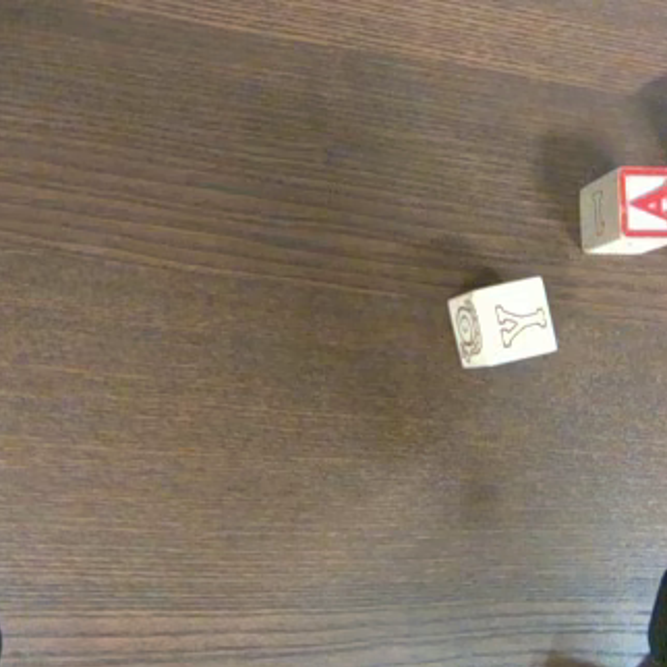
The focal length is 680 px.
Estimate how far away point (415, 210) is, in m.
0.29
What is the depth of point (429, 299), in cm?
29.0
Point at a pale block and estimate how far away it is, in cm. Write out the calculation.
Location: (500, 313)
Endpoints: (456, 334), (549, 313)
Size in the image = √((549 - 456)² + (334 - 313)²) = 95 px
Physical size ≈ 3.7 cm
Depth = focal length · physical size / size in the image = 680 · 3.7 / 95 = 26.5 cm
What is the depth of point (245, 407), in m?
0.28
